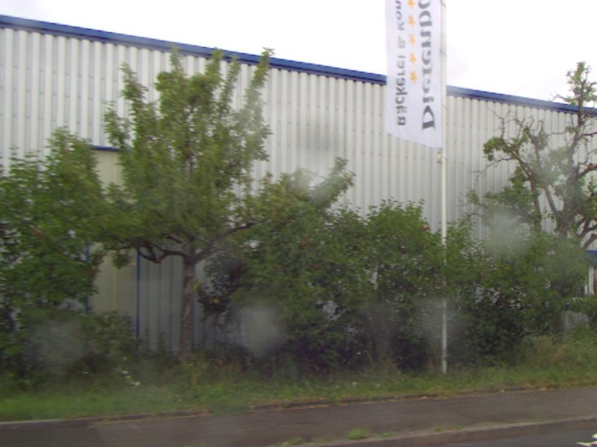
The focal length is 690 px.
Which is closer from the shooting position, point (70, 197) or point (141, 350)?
point (70, 197)

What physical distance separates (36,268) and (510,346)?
8237mm

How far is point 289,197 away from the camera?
382 inches

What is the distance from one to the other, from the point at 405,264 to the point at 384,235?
51cm

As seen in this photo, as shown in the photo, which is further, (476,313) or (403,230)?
(476,313)

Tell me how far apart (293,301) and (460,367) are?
3.46 meters

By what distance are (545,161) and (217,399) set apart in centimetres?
807

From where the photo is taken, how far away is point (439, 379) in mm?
9681

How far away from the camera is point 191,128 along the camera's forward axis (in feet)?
33.4

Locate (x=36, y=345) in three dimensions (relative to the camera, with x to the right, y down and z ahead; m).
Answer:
(-3.50, 1.58, 9.40)

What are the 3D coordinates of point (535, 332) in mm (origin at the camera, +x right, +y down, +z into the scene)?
(4446, 1950, 12695)

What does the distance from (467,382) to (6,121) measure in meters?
8.71

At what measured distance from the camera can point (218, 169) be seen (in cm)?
1020

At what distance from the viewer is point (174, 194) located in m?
8.64

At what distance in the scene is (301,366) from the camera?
10.7m

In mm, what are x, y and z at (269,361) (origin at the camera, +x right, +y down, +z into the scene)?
(-456, 2146, 11083)

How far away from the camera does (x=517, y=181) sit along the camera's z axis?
1421 centimetres

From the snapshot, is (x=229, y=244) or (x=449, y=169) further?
(x=449, y=169)

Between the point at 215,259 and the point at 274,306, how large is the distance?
9.45 feet

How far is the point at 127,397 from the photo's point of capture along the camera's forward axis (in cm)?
786

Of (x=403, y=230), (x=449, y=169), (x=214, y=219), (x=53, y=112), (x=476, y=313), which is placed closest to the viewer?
(x=214, y=219)

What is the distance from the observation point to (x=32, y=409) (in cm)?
728

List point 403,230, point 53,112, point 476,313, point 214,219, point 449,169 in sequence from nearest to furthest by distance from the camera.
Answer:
point 214,219 → point 403,230 → point 476,313 → point 53,112 → point 449,169
